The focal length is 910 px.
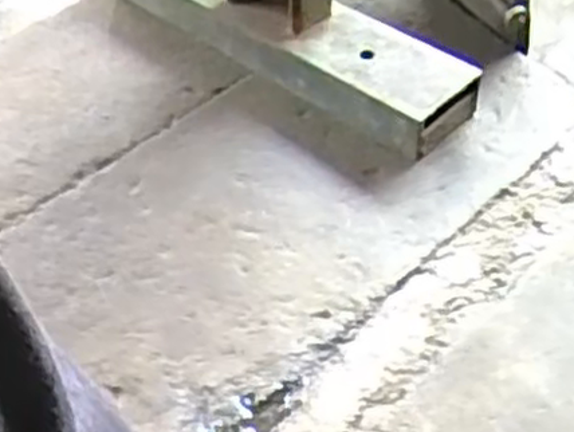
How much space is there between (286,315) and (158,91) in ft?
1.352

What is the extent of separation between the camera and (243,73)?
46.59 inches

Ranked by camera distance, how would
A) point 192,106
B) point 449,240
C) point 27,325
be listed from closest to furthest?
point 27,325 < point 449,240 < point 192,106

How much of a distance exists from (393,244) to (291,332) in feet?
0.504

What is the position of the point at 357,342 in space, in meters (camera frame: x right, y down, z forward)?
(0.070, 0.126, 0.918)

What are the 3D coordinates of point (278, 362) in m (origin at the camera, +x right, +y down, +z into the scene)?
(-0.009, 0.145, 0.904)

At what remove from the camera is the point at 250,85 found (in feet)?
3.848

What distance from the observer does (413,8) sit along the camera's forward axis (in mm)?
1304

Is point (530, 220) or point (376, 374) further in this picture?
point (530, 220)

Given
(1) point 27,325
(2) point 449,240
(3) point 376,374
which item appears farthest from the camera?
(2) point 449,240

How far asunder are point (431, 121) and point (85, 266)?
1.396 feet

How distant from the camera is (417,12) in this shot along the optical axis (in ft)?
4.247

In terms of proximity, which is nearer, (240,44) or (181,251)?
(181,251)

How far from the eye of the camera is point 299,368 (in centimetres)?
90.0

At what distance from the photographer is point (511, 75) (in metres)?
1.162

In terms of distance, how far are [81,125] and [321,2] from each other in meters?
0.347

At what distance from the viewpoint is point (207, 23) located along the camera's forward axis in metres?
1.247

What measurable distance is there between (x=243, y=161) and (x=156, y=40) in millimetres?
286

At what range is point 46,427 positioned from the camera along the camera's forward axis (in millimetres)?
209

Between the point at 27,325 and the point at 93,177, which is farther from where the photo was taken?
the point at 93,177

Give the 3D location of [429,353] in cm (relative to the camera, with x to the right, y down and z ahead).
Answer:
(14.0, 13.4, 90.1)

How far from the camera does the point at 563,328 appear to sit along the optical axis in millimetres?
904

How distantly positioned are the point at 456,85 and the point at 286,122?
21.4 cm
